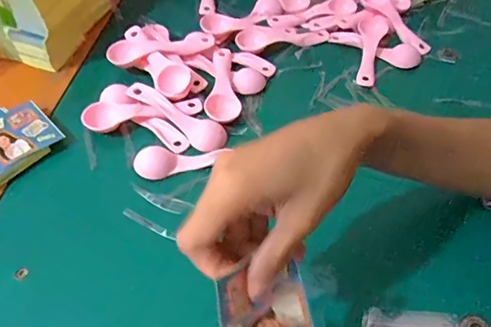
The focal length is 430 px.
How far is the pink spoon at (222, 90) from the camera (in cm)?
45.3
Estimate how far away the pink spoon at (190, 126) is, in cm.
42.5
